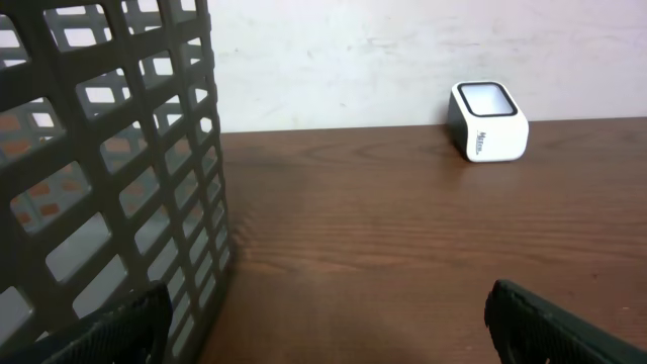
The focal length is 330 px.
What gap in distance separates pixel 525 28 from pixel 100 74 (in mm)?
616

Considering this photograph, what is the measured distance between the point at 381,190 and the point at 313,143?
0.179 meters

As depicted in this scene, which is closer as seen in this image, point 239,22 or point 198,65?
point 198,65

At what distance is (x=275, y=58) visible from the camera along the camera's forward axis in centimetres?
55.8

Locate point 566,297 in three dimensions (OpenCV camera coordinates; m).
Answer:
(0.211, 0.101, 0.285)

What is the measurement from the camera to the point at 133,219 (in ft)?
0.474

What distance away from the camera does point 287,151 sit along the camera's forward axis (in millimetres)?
548

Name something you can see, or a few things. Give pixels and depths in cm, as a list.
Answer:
- scanner (488, 120): 46.2 cm

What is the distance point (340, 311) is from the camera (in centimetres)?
28.2

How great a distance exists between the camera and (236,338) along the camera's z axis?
0.264 metres

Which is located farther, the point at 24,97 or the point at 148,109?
the point at 148,109

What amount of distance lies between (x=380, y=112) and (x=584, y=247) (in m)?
0.373

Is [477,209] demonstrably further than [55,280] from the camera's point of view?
Yes

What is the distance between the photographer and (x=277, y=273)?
32.1 centimetres

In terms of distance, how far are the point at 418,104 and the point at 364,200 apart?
0.270 meters

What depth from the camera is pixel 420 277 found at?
311mm

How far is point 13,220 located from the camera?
9.5cm

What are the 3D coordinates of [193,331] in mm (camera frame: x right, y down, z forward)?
(-94, 105, 230)
